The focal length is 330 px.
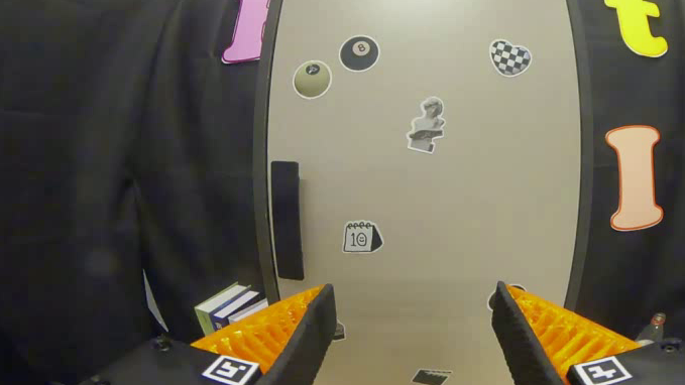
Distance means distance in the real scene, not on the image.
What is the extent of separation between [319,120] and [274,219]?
12.8 cm

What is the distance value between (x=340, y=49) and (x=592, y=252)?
31.31 inches

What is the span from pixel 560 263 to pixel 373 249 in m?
0.209

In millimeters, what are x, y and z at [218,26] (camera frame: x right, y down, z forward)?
(-447, -591, 908)

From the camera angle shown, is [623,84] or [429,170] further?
[623,84]

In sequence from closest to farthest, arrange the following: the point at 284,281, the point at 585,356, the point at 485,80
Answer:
the point at 585,356 → the point at 485,80 → the point at 284,281

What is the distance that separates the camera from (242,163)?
91.0 cm

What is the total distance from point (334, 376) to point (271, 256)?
0.219 m

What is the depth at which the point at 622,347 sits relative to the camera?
6.6 cm

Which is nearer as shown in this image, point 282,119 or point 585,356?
point 585,356

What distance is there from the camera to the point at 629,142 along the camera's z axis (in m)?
0.574

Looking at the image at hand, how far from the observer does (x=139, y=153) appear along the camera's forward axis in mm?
1004

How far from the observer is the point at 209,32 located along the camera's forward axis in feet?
3.012

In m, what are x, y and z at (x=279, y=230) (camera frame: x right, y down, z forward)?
(-0.068, 0.047, 0.350)

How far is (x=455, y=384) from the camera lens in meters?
0.367

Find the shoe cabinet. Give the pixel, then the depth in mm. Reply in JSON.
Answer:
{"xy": [421, 172], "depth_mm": 323}

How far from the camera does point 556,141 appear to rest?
28.2 cm

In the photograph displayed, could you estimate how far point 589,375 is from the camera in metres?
0.055

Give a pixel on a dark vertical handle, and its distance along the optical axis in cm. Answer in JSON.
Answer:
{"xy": [286, 221], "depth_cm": 34.7}
